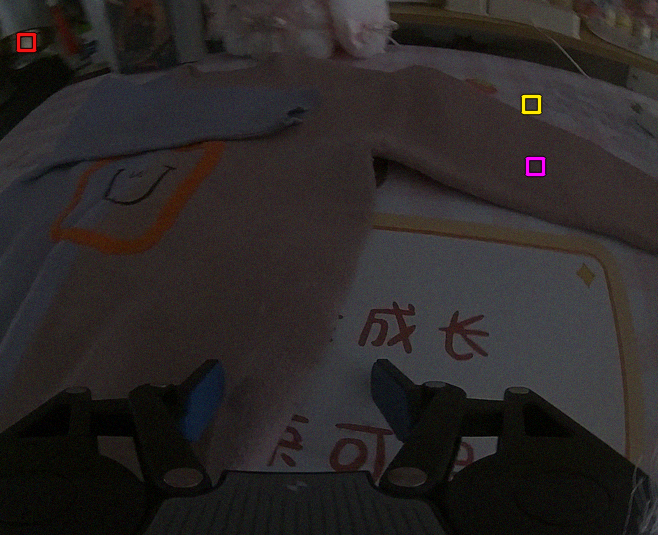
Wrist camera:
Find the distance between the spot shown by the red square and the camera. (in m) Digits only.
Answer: 0.511
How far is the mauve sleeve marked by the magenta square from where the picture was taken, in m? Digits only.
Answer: 0.236
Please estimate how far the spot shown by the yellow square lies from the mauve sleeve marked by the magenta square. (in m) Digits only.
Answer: 0.115
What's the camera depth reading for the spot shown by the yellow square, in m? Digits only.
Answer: 0.302
